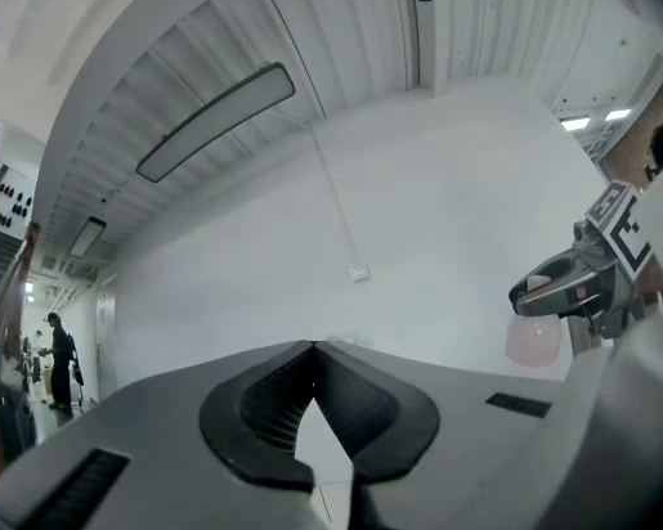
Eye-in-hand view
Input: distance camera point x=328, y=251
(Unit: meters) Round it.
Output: 1.07
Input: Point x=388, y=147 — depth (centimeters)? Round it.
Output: 109
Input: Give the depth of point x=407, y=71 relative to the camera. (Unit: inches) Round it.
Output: 40
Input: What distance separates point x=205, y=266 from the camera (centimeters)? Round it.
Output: 132
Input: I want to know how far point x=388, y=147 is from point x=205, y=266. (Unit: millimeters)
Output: 1562
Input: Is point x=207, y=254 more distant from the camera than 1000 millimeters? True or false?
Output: True
